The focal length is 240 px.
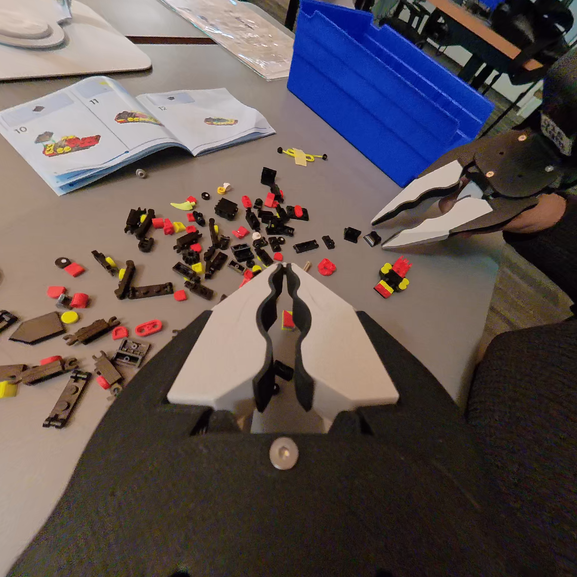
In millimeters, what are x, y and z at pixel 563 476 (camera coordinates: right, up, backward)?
(160, -109, -141)

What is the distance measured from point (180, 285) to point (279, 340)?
3.50 inches

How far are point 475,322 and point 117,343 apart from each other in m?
0.348

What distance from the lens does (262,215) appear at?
9.77 inches

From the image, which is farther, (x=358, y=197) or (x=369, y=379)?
(x=358, y=197)

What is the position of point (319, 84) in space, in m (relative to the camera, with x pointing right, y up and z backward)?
(0.048, 0.314, -0.373)

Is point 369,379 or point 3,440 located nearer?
point 369,379

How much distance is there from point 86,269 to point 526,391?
340 mm

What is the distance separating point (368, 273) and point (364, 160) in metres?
0.223

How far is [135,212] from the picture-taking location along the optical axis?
19.7 cm

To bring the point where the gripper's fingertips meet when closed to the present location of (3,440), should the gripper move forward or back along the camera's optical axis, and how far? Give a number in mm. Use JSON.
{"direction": "back", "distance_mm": 33}

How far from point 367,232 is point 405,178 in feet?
0.467

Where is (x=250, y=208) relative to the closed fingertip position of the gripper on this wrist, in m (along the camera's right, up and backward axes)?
(-0.037, 0.065, -0.088)

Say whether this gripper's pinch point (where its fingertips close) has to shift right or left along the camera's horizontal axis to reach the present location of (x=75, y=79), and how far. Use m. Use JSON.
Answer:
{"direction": "left", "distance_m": 0.229}

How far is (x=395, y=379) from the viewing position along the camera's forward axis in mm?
69

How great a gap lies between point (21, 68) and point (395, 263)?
0.426m

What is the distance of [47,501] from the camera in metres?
0.115

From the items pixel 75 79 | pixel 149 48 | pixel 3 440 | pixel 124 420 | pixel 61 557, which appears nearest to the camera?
pixel 61 557

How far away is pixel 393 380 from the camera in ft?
0.227

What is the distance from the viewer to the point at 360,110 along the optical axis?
0.353 metres

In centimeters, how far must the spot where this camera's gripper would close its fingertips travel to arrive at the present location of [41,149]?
23.2

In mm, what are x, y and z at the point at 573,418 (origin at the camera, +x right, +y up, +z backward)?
(184, -84, -156)

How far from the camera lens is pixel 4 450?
0.119m

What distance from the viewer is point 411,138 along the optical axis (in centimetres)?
32.8

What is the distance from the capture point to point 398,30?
246.2 centimetres

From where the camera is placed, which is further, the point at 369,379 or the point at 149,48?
the point at 149,48

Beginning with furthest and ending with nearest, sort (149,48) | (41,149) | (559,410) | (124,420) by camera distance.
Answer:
(149,48)
(41,149)
(559,410)
(124,420)
